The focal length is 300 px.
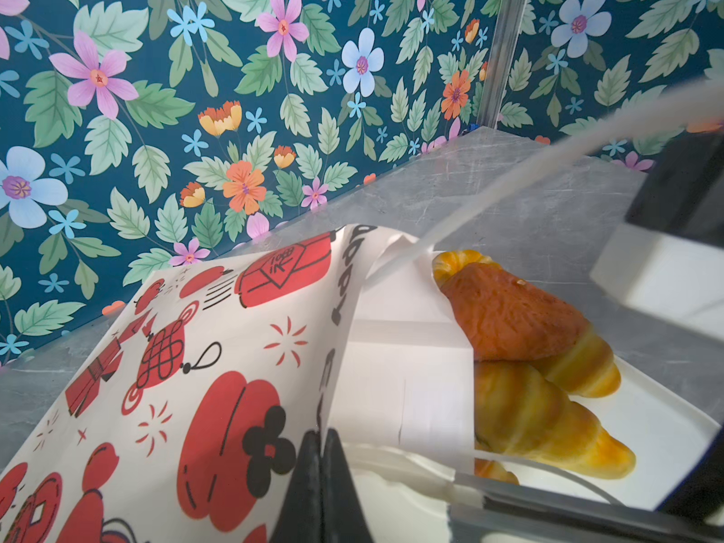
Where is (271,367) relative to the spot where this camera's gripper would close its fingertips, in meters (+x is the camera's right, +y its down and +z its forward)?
(-0.023, -0.017, 0.024)

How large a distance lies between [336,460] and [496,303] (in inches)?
9.23

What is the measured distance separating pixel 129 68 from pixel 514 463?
1.766 feet

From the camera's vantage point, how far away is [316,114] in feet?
1.62

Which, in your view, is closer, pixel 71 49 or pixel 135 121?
pixel 71 49

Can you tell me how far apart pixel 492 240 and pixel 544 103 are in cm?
40.4

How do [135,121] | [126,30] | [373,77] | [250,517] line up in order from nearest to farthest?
[250,517]
[126,30]
[135,121]
[373,77]

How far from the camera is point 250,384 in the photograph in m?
0.12

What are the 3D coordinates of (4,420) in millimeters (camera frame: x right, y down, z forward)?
(-409, 159, 292)

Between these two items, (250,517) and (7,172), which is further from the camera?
(7,172)

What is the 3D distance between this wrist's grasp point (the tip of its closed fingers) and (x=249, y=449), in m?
0.03

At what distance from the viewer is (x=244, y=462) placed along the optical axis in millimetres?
97

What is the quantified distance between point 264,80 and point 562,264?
18.29 inches

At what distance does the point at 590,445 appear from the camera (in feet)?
0.81

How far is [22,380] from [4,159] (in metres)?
0.25

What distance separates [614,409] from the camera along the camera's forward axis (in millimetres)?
300

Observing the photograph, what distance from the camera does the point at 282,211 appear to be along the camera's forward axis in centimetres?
53.5

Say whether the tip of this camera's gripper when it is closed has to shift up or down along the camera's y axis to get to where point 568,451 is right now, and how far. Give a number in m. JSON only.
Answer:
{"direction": "down", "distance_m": 0.075}

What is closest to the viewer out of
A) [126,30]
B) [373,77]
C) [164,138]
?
[126,30]

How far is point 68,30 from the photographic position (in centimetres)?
27.4

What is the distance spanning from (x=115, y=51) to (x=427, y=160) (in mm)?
523

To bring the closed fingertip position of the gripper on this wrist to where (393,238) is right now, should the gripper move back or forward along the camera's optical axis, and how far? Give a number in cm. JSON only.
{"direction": "forward", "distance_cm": 3.9}

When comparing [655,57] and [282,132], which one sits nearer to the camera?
[282,132]

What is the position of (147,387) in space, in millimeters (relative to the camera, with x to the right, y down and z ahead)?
(-105, 53, 135)

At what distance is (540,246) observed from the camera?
0.45 m

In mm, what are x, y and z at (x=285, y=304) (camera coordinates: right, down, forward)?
(-36, 14, 136)

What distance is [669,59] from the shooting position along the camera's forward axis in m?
0.54
